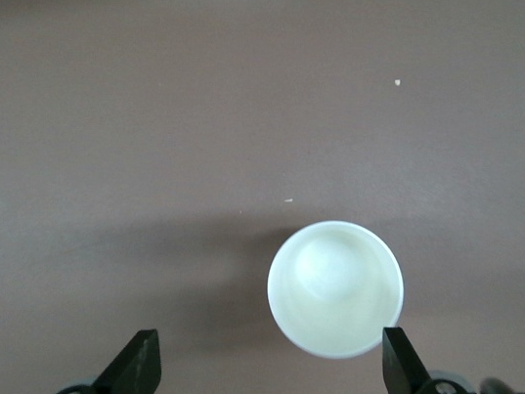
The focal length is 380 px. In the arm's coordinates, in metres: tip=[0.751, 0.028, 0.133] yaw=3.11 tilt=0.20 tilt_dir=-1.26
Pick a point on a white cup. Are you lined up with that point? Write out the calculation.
White cup: pixel (335, 286)
Where the gripper would land: (286, 298)
Offset right in the picture ≈ 0.033 m
Offset up in the picture ≈ -0.001 m
Picture right, in the arm's axes = (cos(yaw), sin(yaw)) = (cos(3.11), sin(3.11)) = (-1.000, 0.032)
Picture up, in the arm's axes = (-sin(yaw), cos(yaw)) = (-0.032, -1.000)
Move = offset right × picture right + offset up × picture up = 0.033 × (-1.000, 0.032) + (-0.001) × (-0.032, -1.000) = (-0.033, 0.002) m
New position = tip + move = (0.751, 0.028) + (-0.033, 0.002) = (0.718, 0.030) m
Length of the move = √((-0.033)² + 0.002²) = 0.033 m
Lined up (within 0.02 m)? 0.033 ≥ 0.02, so no
